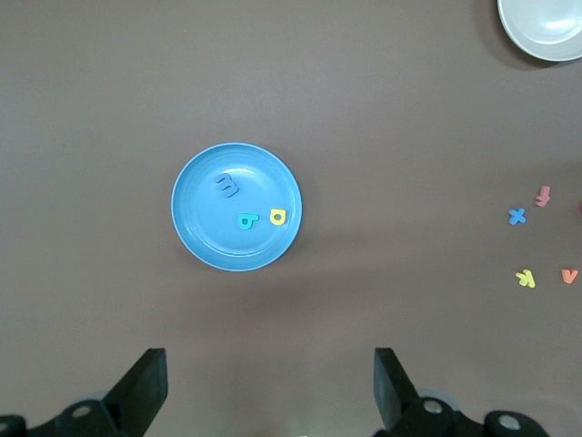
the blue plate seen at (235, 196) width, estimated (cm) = 19.7
